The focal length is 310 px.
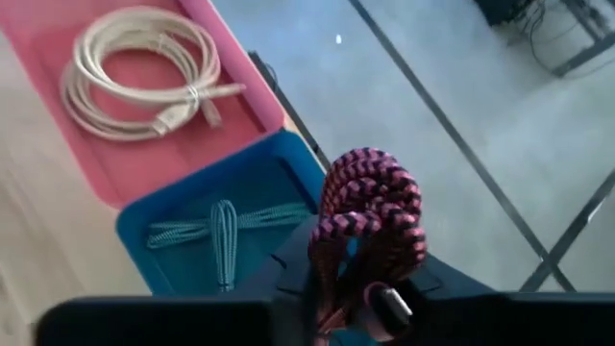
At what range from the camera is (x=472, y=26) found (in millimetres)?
2166

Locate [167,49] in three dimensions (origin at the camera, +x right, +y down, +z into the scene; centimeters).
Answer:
(-17.0, -14.4, 35.9)

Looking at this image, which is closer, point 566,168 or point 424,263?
point 424,263

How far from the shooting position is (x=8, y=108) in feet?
0.999

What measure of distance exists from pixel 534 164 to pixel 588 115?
0.824 m

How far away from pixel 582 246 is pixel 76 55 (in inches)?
92.24

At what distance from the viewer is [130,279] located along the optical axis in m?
0.289

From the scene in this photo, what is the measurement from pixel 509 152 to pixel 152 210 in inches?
79.97

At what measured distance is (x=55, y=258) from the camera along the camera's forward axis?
27.6cm

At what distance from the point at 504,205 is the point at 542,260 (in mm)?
343

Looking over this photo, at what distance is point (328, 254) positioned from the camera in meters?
0.072

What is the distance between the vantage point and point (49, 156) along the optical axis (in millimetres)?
302

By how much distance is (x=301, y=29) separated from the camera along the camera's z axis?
5.426 ft

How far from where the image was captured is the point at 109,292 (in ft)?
0.920

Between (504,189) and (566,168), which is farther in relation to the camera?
(566,168)

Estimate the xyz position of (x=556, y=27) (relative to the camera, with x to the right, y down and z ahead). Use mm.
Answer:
(1774, -1067, 2253)

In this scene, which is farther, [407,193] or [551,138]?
[551,138]

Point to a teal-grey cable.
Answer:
[223, 231]

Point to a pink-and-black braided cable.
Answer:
(370, 211)
